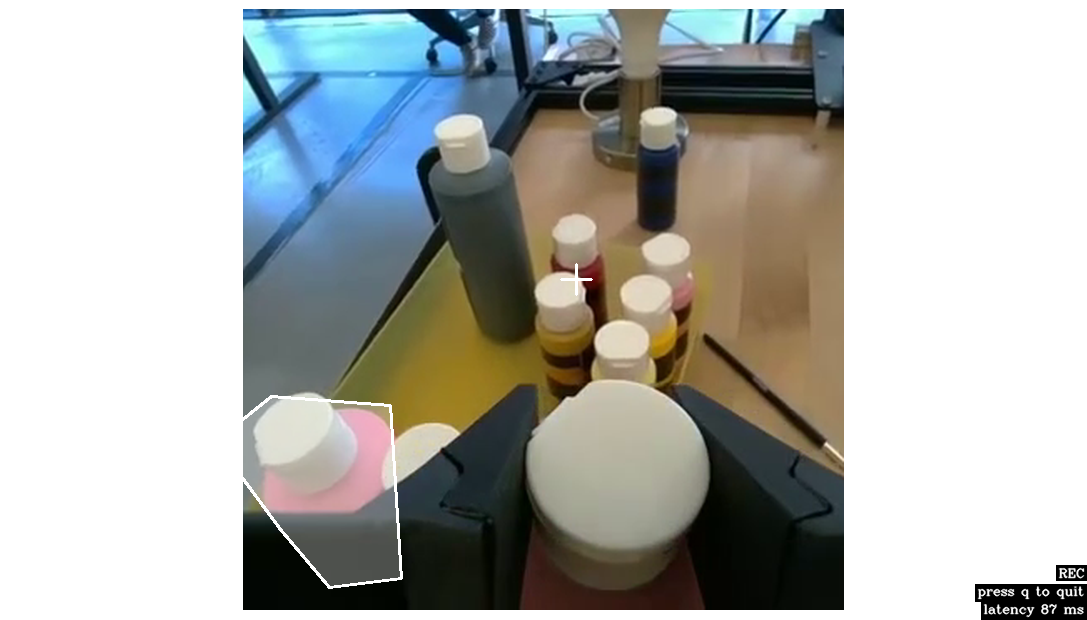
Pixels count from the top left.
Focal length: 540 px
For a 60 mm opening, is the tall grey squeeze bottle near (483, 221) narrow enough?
yes
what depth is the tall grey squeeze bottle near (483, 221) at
318 mm
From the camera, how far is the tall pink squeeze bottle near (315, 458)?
173 mm
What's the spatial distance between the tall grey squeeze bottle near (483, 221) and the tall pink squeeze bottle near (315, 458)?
180 mm
